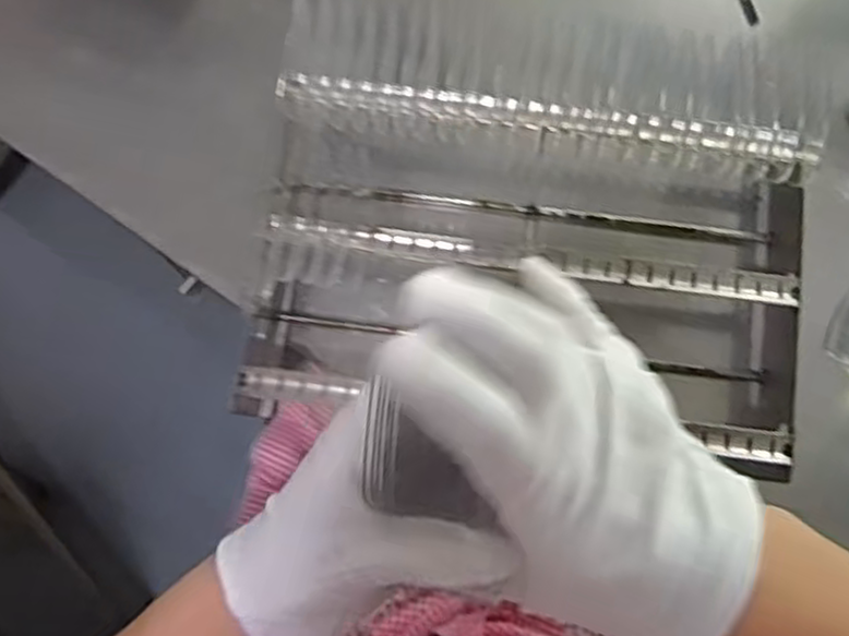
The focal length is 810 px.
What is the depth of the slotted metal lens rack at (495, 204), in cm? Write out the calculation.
Endpoints: (264, 273), (799, 273)
Actual span ≈ 33.6 cm
Span in the image = 799 - 264 = 535 px
Distance from the camera = focal length · actual span / span in the image = 810 · 33.6 / 535 = 50.9 cm
